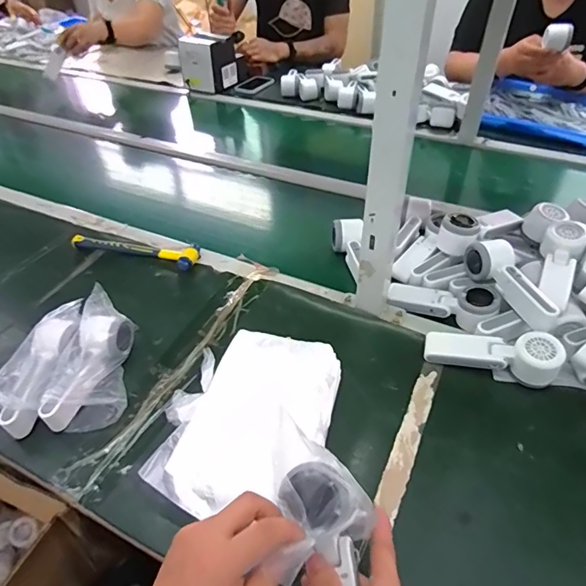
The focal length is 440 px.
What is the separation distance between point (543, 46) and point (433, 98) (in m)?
0.279

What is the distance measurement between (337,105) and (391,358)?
0.925 meters

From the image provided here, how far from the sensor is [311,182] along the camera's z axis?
3.425ft

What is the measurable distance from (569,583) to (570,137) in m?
1.013

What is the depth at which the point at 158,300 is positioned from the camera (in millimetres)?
728

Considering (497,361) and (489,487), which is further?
(497,361)

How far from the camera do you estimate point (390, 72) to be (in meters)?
0.449

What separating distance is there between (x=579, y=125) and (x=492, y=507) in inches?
41.64

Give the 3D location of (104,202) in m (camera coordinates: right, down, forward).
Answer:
(-0.963, -0.464, 2.269)

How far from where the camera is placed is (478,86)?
105.2cm

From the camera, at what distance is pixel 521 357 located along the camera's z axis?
569 millimetres

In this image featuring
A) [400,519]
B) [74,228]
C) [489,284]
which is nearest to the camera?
[400,519]

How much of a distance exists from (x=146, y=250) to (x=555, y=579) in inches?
28.97

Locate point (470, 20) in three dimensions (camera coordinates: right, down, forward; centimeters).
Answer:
(58.8, -90.2, 146.8)

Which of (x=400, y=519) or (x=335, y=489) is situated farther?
(x=400, y=519)

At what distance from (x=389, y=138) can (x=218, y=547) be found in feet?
1.402

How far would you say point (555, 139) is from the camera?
1097mm

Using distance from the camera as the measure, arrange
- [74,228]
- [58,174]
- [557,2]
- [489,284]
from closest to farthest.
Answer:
[489,284] < [74,228] < [557,2] < [58,174]

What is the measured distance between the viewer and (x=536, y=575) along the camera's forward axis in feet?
1.420

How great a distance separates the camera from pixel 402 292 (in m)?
0.706

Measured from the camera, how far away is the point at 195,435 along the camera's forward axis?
0.505 metres

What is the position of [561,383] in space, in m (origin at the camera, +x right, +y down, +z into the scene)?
(0.360, 0.122, 0.596)

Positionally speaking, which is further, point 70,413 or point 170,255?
point 170,255
